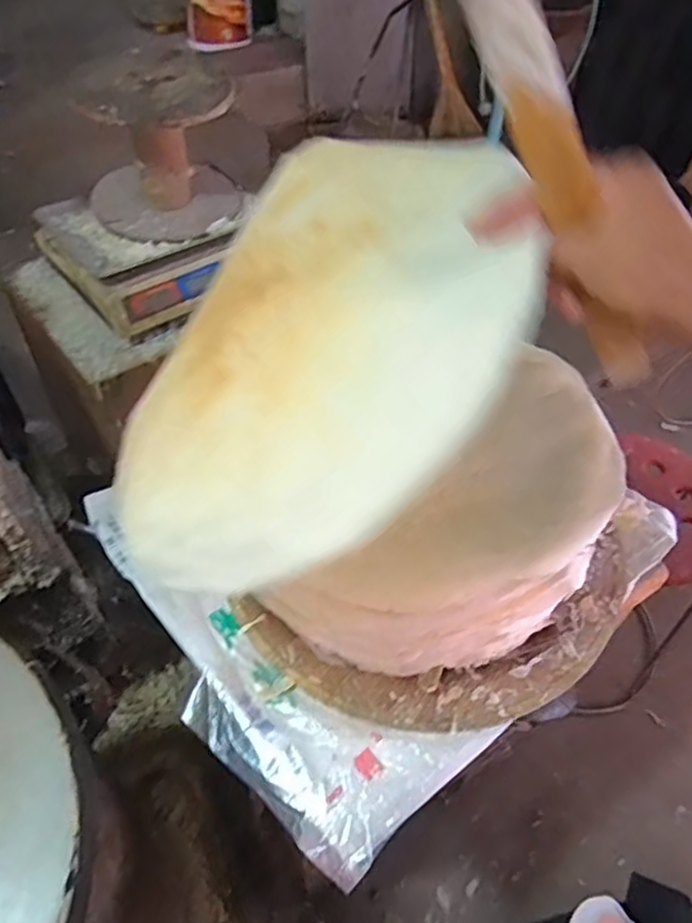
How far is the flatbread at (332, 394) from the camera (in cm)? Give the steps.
Edge pixels: (475, 142), (212, 593)
Real span ≈ 34.8 cm
Span in the image = √((475 − 212)² + (593 − 142)²) = 522 px
Focal length ≈ 660 px
Distance from the camera = focal length × real span / span in the image = 660 × 34.8 / 522 = 44.0 cm
